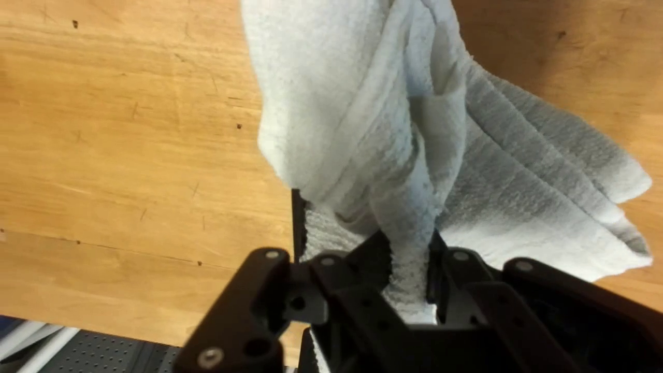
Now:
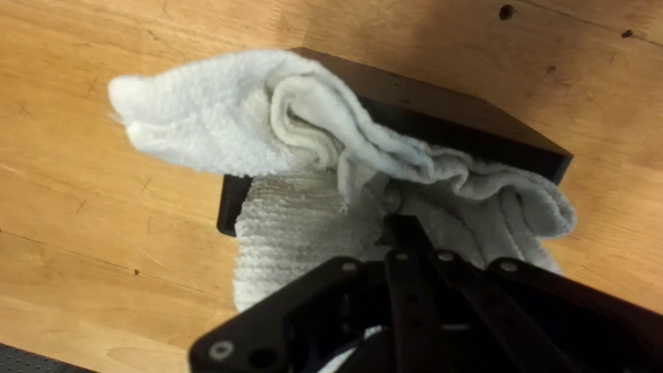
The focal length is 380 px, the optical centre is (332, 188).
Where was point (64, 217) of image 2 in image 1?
[130, 225]
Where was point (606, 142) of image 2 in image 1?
[623, 96]
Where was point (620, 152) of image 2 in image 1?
[637, 104]
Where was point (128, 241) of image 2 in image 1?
[188, 239]
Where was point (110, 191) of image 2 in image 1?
[165, 198]
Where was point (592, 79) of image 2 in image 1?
[604, 38]
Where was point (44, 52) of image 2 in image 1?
[87, 86]
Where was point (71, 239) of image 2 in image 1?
[140, 242]
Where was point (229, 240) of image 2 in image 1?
[276, 228]
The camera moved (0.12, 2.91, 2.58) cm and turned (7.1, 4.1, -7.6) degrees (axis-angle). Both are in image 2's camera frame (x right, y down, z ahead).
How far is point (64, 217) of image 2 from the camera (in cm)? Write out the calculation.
Match in image 1: (130, 225)
Lens distortion: small
With the camera's turn undone = (130, 225) rotated by (-7.1, -4.1, 7.6) degrees = (83, 245)
Disparity in y = 245 - 217 = 28 px
Pixels from centre = 245 - 188 = 57 px
Depth = (focal length * move down - pixels from centre * move ahead) / disparity = (380 * 2.91 - 57 * 2.58) / 28 = (1105.8 - 147.06) / 28 = 958.74 / 28 = 34.2 cm
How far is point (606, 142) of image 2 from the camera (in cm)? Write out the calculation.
Match in image 1: (623, 96)
Lens distortion: small
With the camera's turn undone = (623, 96) rotated by (-7.1, -4.1, 7.6) degrees = (584, 183)
Disparity in y = 183 - 142 = 41 px
Pixels from centre = 183 - 188 = -5 px
Depth = (focal length * move down - pixels from centre * move ahead) / disparity = (380 * 2.91 - (-5) * 2.58) / 41 = (1105.8 - (-12.9)) / 41 = 1118.7 / 41 = 27.3 cm
